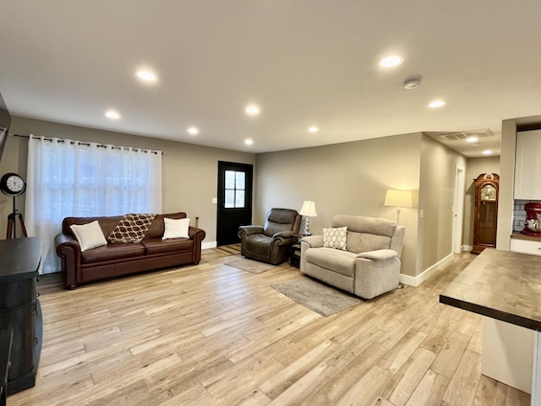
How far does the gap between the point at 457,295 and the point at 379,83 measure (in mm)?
1702

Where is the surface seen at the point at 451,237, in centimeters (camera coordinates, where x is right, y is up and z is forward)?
(378, -72, 534)

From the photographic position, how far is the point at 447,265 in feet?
16.5

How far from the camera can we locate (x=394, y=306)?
3.18m

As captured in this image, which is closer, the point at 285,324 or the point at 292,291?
the point at 285,324

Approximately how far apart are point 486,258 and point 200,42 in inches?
111

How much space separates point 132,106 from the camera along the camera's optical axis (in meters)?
2.94

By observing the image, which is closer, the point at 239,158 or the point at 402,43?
the point at 402,43

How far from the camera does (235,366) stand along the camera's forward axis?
2034 mm

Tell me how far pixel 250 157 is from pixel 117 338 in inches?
196

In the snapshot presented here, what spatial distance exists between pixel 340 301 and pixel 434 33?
2.88 m

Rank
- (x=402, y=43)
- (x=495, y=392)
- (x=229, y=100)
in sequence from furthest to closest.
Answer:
(x=229, y=100) → (x=495, y=392) → (x=402, y=43)

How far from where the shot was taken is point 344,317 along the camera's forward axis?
9.40 ft

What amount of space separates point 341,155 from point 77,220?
4.62 meters

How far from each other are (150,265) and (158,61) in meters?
3.20

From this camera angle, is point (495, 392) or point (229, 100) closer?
point (495, 392)

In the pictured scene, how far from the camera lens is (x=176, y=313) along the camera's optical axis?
282 centimetres

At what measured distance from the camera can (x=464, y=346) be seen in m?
2.41

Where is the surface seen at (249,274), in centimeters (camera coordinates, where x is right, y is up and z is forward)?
(-35, -117, 418)

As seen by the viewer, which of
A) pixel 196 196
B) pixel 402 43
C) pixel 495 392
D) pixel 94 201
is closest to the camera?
pixel 402 43

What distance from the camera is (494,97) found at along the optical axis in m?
2.37

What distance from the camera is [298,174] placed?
5634 millimetres

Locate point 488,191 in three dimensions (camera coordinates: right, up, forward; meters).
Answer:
(4.86, 0.25, 5.67)
